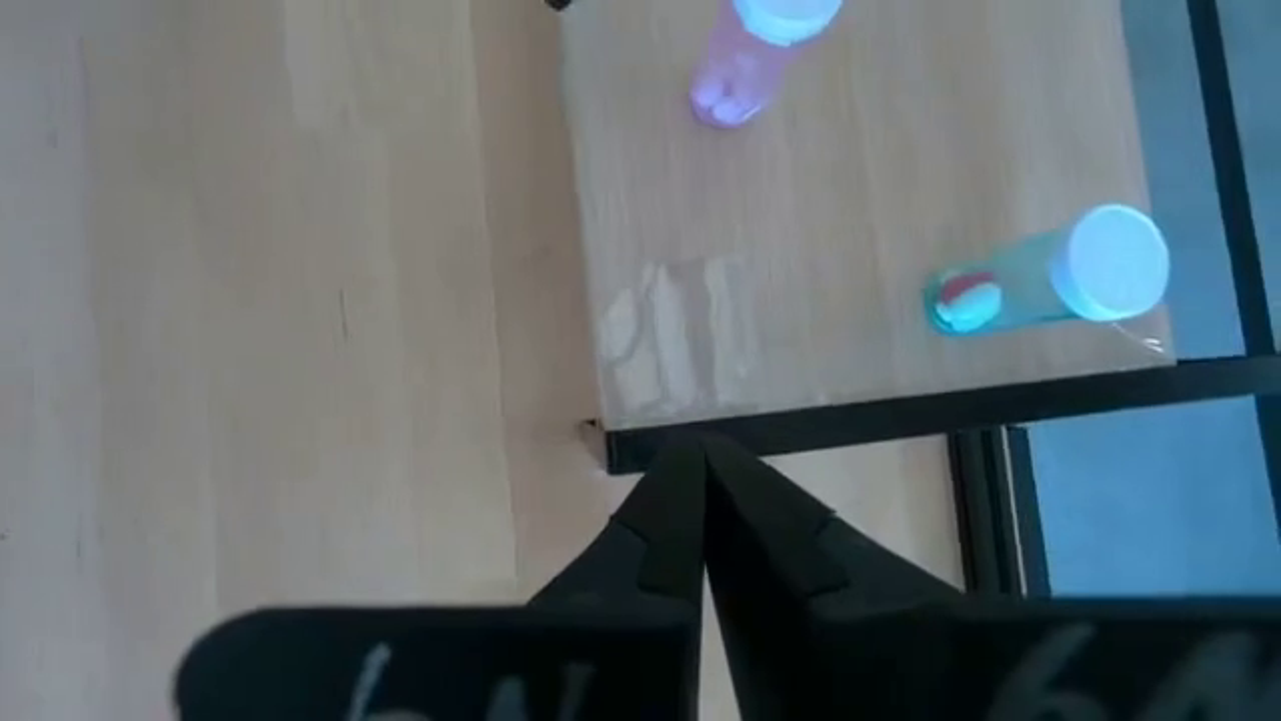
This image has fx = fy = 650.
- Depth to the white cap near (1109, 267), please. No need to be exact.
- about 0.15 m
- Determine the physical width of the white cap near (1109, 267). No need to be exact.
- about 0.03 m
